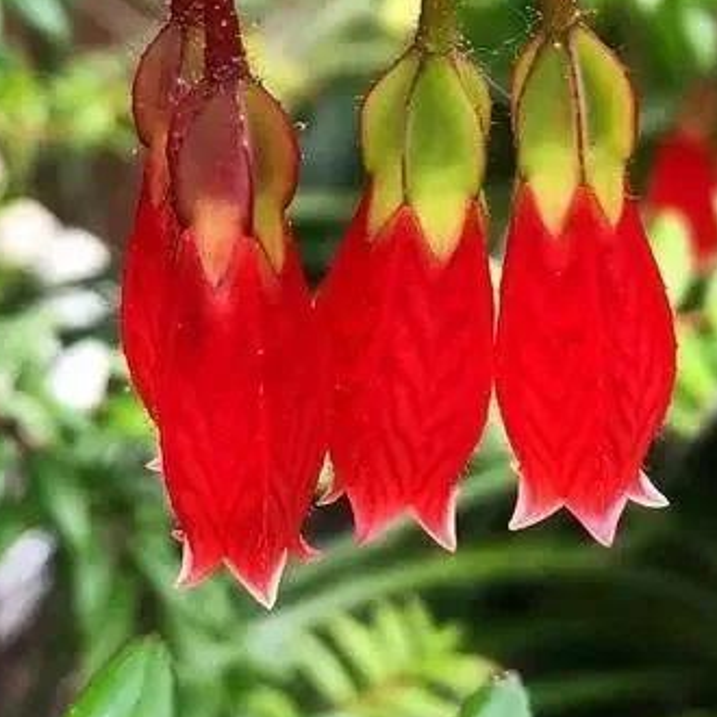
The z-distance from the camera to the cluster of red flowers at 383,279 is 15 cm.
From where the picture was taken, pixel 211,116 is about 14 cm away.
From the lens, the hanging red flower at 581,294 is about 15 cm away.
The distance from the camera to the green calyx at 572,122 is 15 cm.
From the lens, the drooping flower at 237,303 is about 14 cm away.
